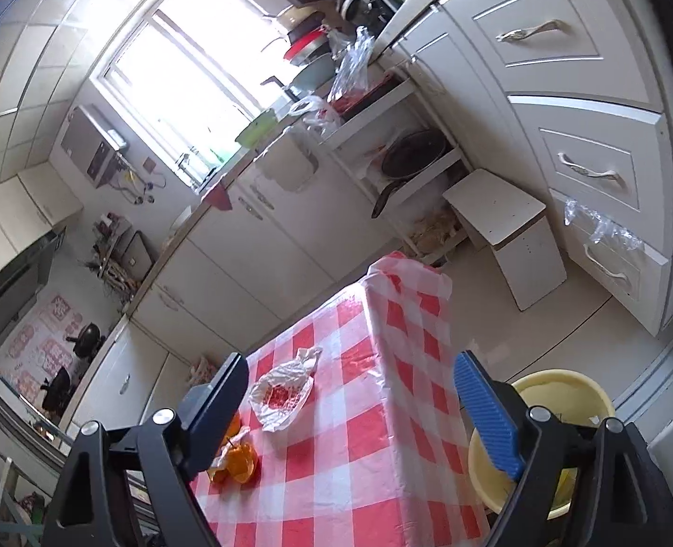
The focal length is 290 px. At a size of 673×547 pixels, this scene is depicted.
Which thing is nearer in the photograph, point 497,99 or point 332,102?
point 497,99

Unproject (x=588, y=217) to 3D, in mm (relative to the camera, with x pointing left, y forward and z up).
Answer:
(-468, 382, 108)

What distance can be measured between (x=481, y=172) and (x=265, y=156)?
28.79 inches

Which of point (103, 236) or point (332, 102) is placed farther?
point (103, 236)

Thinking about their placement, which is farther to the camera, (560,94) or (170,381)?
(170,381)

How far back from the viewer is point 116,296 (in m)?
1.773

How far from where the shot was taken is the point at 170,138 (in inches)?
60.80

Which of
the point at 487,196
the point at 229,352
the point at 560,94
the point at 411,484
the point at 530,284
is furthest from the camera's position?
the point at 229,352

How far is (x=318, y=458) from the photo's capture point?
0.298m

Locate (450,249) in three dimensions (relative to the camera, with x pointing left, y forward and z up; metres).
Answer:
(-0.415, 1.004, 0.090)

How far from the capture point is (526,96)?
0.341m

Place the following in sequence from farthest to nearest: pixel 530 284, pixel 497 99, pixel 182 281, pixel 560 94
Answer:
1. pixel 182 281
2. pixel 530 284
3. pixel 497 99
4. pixel 560 94

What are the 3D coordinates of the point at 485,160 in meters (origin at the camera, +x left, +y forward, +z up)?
(-0.443, 0.745, 0.345)

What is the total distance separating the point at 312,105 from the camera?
0.878m

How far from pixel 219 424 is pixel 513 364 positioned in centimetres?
72.5

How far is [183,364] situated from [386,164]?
162.3 centimetres

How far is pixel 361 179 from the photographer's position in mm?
1022

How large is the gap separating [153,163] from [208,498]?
1880 mm

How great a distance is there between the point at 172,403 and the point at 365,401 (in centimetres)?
154.5

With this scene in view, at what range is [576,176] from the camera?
354mm

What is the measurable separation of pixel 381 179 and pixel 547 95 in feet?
2.514

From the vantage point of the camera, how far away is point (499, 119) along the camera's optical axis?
1.608 feet

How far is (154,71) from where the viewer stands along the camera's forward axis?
129.8 cm
